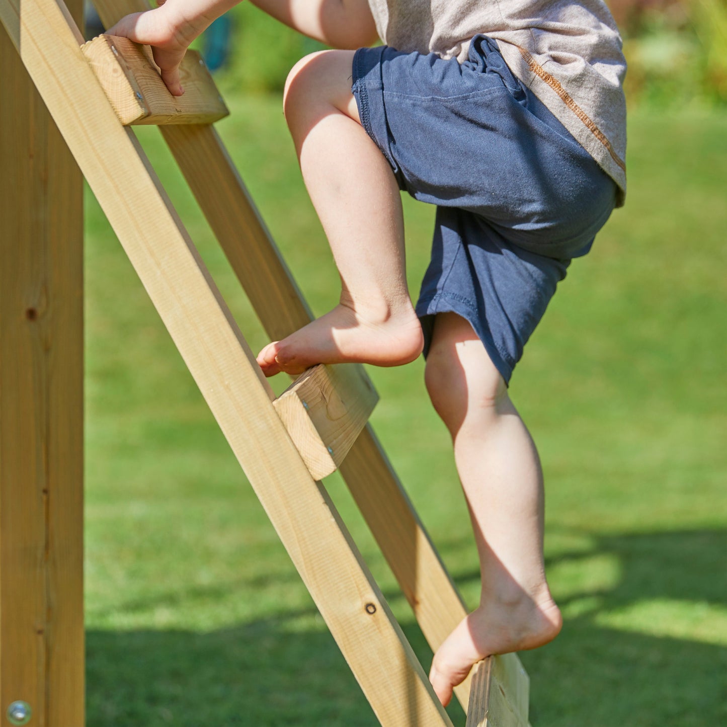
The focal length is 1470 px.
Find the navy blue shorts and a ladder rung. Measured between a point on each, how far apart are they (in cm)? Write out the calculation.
Navy blue shorts: pixel (483, 186), depth ≈ 142.0 cm
Ladder rung: pixel (149, 87), depth ≈ 134.9 cm
Difference in the image plane ≈ 32.2 cm
Depth difference = 142.0 − 134.9 = 7.1 cm
Distance = √(difference in the image plane² + depth difference²) = √(32.2² + 7.1²) = 33.0 cm
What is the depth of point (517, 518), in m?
1.492
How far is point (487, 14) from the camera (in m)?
1.434
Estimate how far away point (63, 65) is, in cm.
130.6
